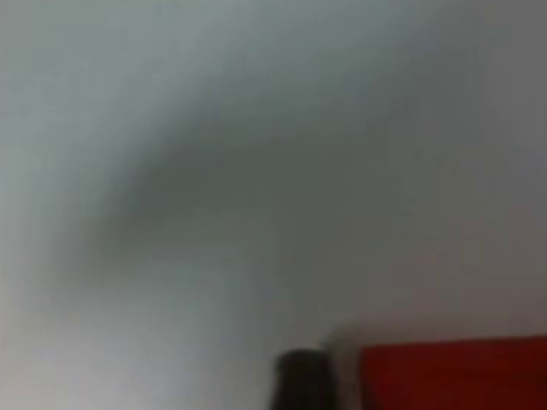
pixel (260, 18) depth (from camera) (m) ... 0.112
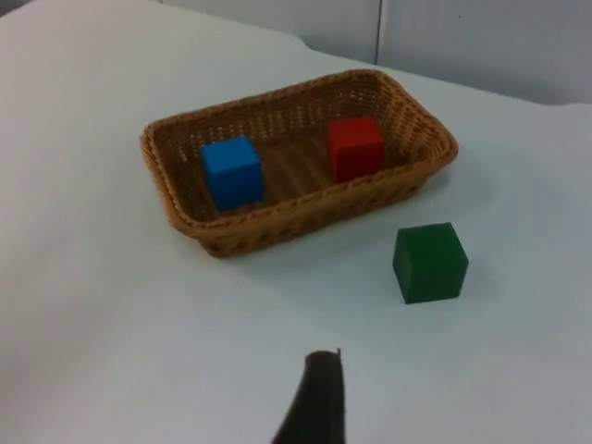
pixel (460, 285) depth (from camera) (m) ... 0.489
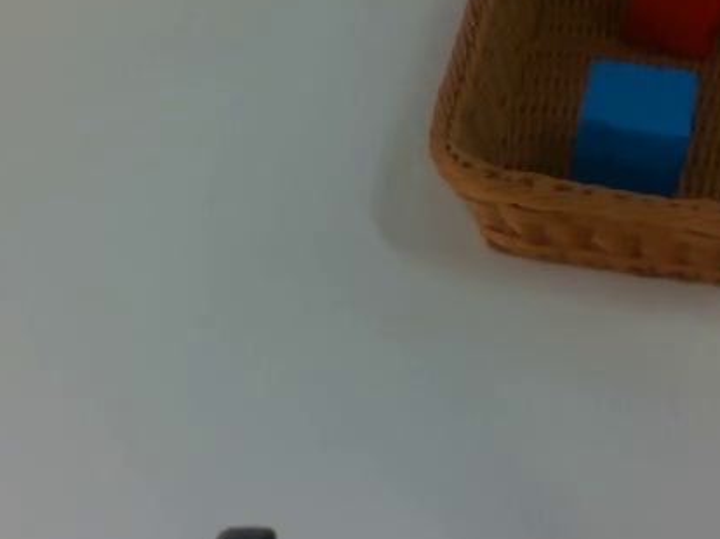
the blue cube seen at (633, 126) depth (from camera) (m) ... 0.493
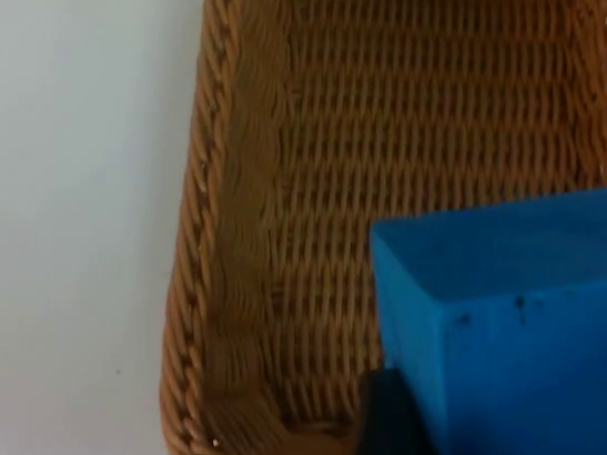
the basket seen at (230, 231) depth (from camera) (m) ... 0.245
